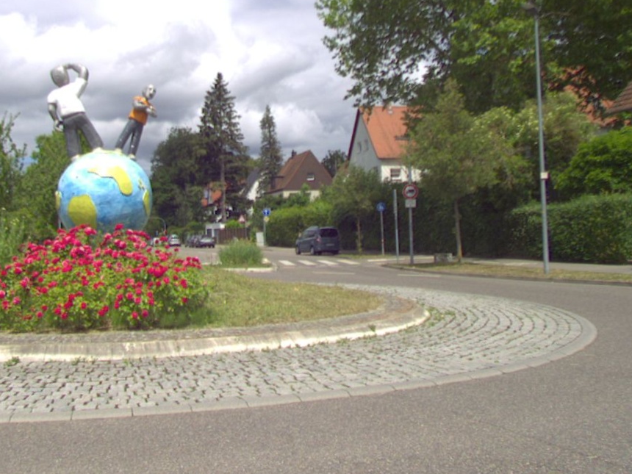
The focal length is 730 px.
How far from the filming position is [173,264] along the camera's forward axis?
10.6 metres

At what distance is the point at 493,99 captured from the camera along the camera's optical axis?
4019 cm

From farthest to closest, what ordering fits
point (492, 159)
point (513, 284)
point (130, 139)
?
point (492, 159) > point (513, 284) > point (130, 139)

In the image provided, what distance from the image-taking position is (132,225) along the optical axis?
13484 millimetres

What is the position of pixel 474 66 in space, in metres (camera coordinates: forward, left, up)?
(35.49, -7.26, 7.78)

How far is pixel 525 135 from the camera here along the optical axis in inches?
1288

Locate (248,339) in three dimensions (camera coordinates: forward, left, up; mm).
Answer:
(8920, 848, -1209)

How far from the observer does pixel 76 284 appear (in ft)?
31.2

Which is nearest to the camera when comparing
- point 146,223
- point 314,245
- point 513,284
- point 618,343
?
point 618,343

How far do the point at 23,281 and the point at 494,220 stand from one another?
27032 millimetres

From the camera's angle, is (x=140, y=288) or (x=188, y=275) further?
(x=188, y=275)

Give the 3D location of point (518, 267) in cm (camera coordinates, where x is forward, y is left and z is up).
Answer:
(2689, -697, -103)

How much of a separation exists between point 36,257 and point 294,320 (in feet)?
12.9

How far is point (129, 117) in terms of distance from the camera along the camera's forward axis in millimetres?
13976

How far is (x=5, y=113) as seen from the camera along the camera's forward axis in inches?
1232

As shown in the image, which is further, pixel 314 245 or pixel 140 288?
pixel 314 245

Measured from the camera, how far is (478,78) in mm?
39938

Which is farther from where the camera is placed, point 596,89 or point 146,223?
point 596,89

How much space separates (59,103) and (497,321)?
28.5 feet

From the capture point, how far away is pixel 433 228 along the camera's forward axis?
3849 cm

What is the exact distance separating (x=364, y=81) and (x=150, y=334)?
3773cm

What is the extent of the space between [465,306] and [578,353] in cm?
552

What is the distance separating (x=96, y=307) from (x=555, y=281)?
16.7m
